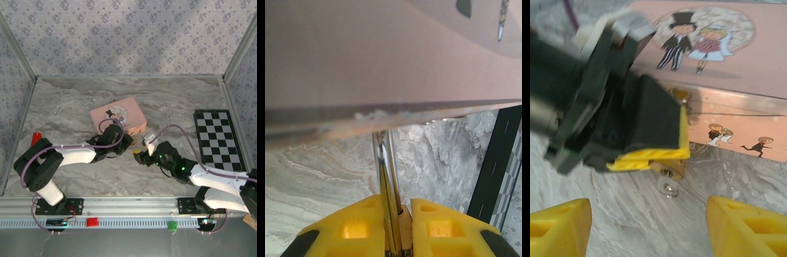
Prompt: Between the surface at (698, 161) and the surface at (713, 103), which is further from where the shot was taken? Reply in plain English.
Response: The surface at (698, 161), it's more distant.

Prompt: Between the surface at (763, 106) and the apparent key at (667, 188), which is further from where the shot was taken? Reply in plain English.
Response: The apparent key at (667, 188), it's more distant.

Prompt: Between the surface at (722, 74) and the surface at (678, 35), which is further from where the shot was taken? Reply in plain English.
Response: The surface at (678, 35), it's more distant.

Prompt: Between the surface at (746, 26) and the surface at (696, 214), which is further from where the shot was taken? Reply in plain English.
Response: The surface at (746, 26), it's more distant.

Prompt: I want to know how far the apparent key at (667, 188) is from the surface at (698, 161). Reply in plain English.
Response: It comes to 4.6 centimetres.

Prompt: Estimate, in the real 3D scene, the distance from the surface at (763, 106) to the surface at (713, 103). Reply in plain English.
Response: Just about 4.0 centimetres.

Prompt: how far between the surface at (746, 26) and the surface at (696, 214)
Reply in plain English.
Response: Somewhere around 20.8 centimetres.

